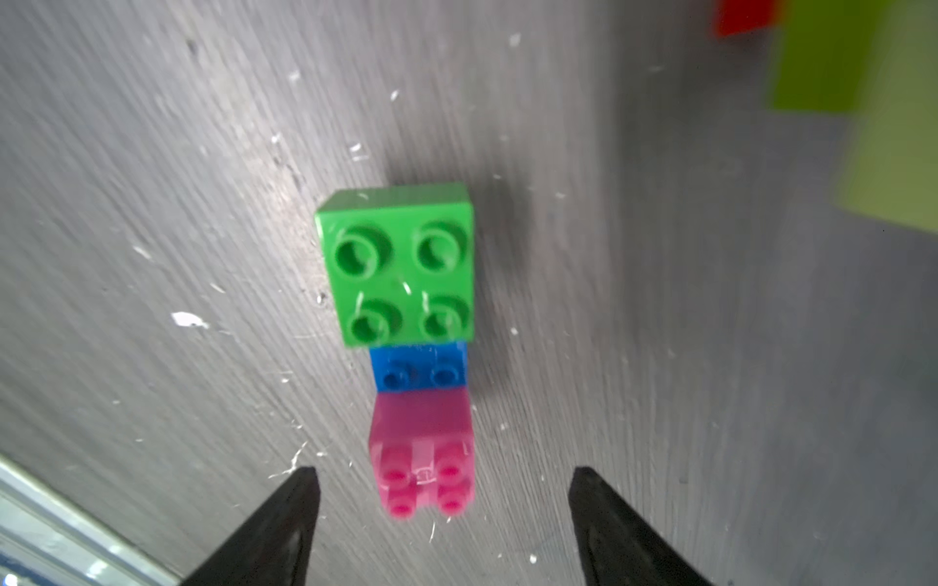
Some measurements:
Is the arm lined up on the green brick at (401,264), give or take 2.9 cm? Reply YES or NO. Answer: NO
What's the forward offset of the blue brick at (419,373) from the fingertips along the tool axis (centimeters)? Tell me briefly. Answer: Something like 2.0 cm.
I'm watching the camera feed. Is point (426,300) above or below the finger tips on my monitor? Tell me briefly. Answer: In the picture, point (426,300) is above the finger tips.
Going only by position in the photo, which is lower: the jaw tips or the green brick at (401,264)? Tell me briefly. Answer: In the photo, the jaw tips appear lower than the green brick at (401,264).
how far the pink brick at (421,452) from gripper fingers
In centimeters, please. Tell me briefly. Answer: Approximately 1.3 cm.
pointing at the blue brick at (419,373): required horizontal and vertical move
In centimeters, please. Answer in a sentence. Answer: Move 1.2 cm left and 2.1 cm up to align with the blue brick at (419,373).
